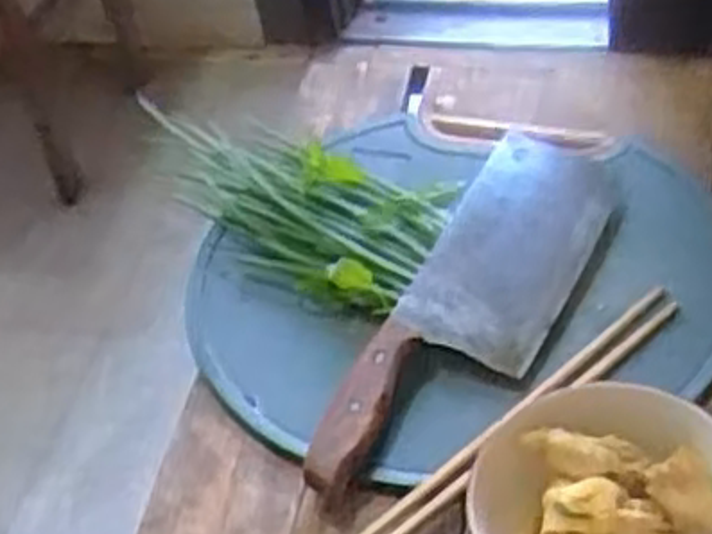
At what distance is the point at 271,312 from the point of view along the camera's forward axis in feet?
2.651

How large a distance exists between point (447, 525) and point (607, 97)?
16.33 inches

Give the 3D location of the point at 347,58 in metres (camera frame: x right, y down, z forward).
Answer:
(-0.007, -0.171, 1.015)

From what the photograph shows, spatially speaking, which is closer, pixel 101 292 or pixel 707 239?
pixel 707 239

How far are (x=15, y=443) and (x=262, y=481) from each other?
36.96 inches

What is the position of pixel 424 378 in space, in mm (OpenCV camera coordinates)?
(41, 67, 729)

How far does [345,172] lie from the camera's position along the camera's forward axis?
835mm

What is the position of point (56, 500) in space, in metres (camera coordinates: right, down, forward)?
(-0.343, 0.270, 1.444)

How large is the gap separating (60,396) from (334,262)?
0.904 metres

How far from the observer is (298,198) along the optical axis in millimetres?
836

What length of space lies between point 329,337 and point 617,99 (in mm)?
326

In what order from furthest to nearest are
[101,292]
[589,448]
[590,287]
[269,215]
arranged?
[101,292], [269,215], [590,287], [589,448]

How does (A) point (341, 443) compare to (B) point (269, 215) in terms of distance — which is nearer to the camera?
(A) point (341, 443)

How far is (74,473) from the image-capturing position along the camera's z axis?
4.906 feet

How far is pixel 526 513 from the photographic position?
62.2 centimetres

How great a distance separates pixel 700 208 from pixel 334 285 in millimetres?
243

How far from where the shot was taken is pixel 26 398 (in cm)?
161.2

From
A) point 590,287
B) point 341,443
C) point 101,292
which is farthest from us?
point 101,292

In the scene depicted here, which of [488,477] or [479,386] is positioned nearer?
[488,477]

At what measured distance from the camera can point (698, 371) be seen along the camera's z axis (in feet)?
2.320

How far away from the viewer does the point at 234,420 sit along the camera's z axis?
0.752 m

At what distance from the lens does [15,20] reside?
185.7cm

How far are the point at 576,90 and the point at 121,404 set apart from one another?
0.848 m
